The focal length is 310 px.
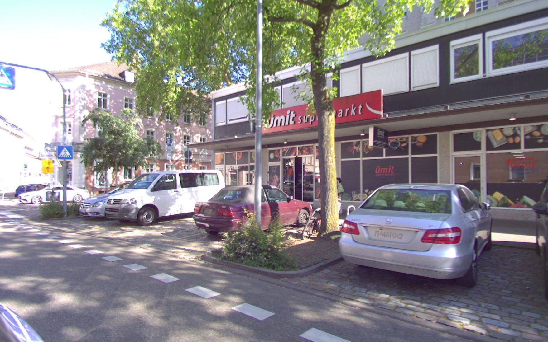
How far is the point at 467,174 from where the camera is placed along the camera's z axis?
13924 millimetres

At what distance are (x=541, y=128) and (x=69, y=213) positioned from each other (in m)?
18.2

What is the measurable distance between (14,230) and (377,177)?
1327cm

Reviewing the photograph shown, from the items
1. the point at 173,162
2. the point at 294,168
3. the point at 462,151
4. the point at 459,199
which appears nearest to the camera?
the point at 459,199

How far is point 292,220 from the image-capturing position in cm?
953

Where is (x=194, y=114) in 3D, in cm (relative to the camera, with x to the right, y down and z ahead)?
(-884, -602, 3421)

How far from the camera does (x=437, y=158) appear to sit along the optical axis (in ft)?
39.4

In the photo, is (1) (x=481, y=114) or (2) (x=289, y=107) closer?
(1) (x=481, y=114)

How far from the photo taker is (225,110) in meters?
20.1

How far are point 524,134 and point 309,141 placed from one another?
8.34 meters

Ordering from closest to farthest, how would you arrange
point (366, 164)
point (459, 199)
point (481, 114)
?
point (459, 199) < point (481, 114) < point (366, 164)

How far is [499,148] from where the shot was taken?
10.8 meters

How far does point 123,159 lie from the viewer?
50.7 feet

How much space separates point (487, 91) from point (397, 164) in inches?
152

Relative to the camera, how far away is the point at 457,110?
9752 mm

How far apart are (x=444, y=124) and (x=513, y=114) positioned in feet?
6.76

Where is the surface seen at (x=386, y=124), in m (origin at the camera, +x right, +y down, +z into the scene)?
(4.42, -1.77, 12.32)

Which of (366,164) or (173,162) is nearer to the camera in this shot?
(366,164)

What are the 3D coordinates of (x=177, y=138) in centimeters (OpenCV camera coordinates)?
(-1210, -399, 3870)

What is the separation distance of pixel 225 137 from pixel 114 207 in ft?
33.2

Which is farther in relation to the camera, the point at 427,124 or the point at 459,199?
the point at 427,124

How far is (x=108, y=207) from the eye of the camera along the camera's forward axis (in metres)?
11.0

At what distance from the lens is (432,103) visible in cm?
1214
